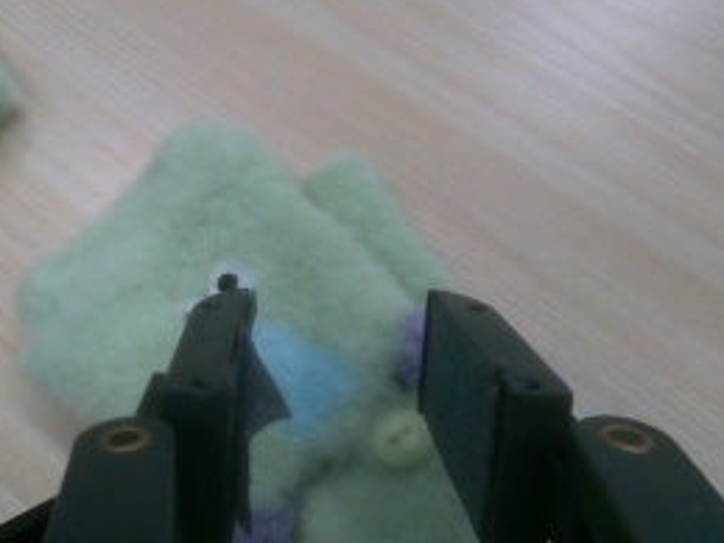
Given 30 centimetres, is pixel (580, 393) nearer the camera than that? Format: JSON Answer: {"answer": true}
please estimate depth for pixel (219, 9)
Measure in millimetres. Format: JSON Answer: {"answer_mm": 182}
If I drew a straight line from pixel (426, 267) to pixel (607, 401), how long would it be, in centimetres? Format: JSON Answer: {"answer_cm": 5.1}
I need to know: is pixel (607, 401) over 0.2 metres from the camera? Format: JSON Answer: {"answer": false}
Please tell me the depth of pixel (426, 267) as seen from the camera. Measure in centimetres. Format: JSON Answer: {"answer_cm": 13.9}
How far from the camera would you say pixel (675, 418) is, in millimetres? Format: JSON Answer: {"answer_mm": 143}
